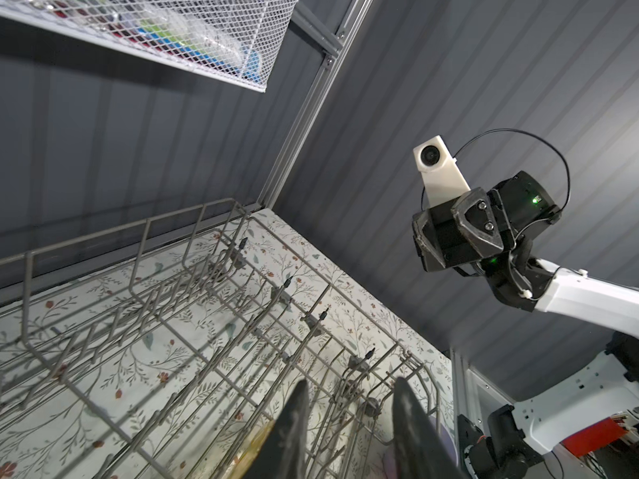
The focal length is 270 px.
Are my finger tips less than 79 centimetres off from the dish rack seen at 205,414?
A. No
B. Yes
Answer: B.
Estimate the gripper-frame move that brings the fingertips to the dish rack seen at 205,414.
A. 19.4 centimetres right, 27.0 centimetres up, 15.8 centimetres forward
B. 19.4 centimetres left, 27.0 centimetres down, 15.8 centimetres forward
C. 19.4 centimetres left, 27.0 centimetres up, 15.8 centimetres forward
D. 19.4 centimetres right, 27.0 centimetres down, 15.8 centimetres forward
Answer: B.
